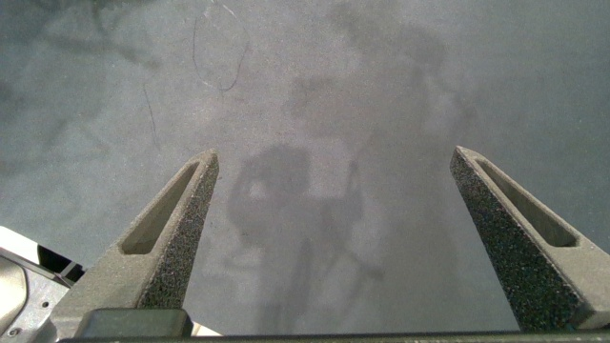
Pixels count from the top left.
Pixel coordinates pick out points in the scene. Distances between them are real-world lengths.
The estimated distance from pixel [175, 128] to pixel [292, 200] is 13.0 centimetres.
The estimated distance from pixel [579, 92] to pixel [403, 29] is 20.0 centimetres.
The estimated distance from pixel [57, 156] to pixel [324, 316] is 30.1 centimetres.
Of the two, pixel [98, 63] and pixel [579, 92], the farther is pixel [579, 92].
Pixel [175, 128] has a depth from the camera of 29.0 centimetres.
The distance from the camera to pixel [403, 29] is 30.0 centimetres.
